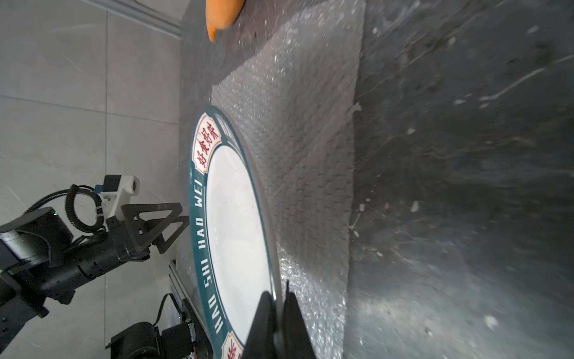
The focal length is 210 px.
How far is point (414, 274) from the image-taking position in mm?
135

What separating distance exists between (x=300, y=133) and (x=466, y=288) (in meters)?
0.165

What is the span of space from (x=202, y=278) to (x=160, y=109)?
2.091 feet

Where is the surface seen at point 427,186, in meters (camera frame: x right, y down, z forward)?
(0.085, 0.004, 0.131)

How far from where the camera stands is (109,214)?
33.9cm

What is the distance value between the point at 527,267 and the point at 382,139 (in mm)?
94

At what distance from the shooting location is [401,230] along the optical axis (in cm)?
14.2

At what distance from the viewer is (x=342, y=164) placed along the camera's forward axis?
178mm

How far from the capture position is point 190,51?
55.3 cm

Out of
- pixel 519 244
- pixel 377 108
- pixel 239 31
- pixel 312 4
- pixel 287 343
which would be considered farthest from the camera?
pixel 239 31

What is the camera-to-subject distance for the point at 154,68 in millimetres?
667

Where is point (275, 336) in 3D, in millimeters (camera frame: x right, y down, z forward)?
(-4, 52, 75)

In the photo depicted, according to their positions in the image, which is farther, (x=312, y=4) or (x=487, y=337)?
(x=312, y=4)

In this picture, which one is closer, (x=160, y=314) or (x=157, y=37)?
(x=160, y=314)

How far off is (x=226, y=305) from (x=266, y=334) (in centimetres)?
13.9

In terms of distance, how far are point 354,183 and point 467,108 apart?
7.9cm

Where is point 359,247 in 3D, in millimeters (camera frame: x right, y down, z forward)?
(56, 49, 165)

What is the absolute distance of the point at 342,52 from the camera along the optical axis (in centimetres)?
18.0

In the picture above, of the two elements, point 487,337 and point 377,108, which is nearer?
point 487,337

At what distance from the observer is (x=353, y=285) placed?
0.169 meters

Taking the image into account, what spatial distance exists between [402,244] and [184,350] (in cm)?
51.5

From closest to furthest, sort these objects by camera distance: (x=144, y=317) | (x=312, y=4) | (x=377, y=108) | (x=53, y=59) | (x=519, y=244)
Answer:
(x=519, y=244)
(x=377, y=108)
(x=312, y=4)
(x=53, y=59)
(x=144, y=317)

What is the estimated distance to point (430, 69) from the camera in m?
0.130
